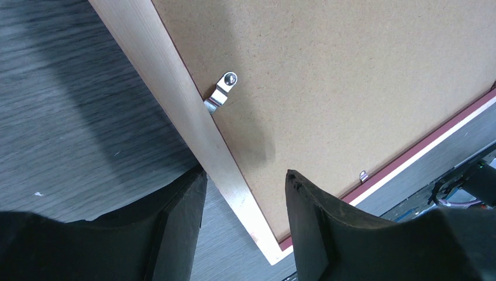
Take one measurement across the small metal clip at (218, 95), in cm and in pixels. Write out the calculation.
Physical span: about 2.2 cm
Edges: (208, 110), (234, 73)
Span in pixels = sqrt((234 - 208)^2 + (110 - 73)^2) = 45 px
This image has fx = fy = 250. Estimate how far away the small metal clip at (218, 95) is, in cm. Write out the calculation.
Depth = focal length * physical span / span in pixels = 250 * 2.2 / 45 = 12.2 cm
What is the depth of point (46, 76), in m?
0.09
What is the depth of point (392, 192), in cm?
35.6
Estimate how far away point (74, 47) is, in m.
0.09
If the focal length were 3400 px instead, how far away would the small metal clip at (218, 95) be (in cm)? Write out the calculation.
Depth = focal length * physical span / span in pixels = 3400 * 2.2 / 45 = 166.2 cm
